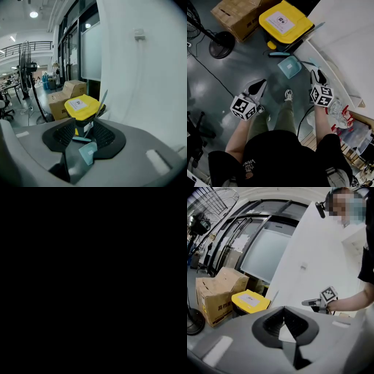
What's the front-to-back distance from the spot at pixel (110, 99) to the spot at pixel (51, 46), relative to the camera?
Just about 182.6 cm.
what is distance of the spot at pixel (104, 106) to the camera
62.2 cm, roughly.
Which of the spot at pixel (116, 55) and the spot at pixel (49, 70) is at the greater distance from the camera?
The spot at pixel (49, 70).
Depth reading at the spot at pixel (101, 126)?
Close to 8.3 cm.
